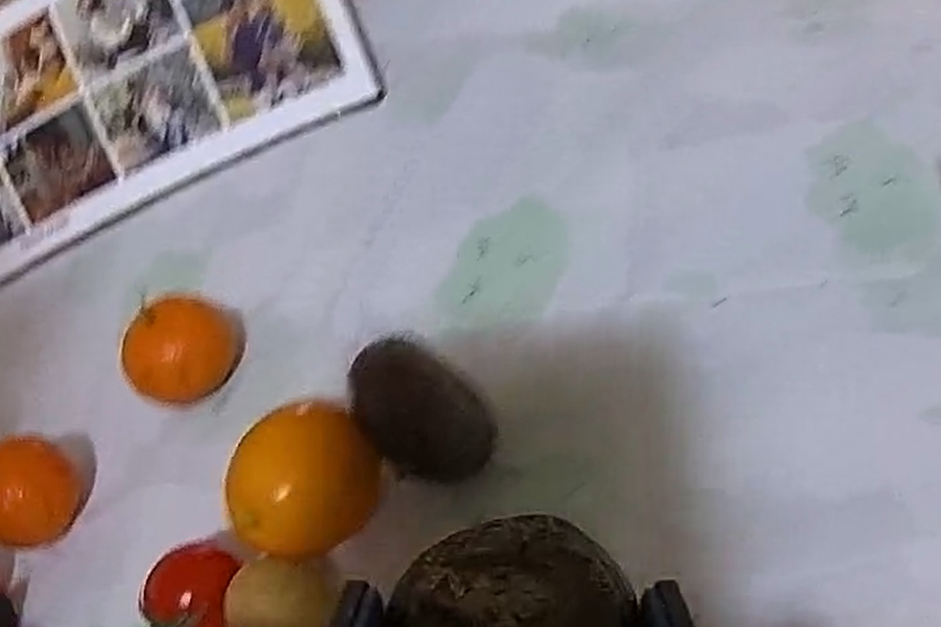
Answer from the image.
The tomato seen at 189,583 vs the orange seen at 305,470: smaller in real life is the tomato.
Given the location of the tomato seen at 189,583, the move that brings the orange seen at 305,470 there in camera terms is 3cm left, 3cm down and 0cm back.
